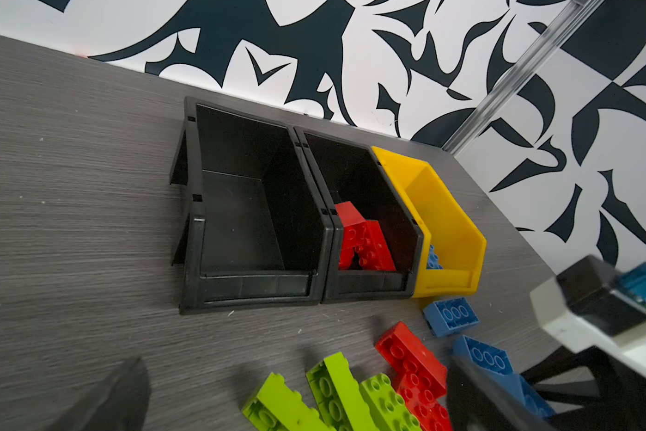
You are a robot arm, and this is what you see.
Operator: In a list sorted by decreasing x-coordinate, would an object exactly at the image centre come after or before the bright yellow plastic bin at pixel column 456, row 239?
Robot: after
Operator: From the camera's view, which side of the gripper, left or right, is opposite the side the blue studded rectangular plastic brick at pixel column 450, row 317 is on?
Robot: left
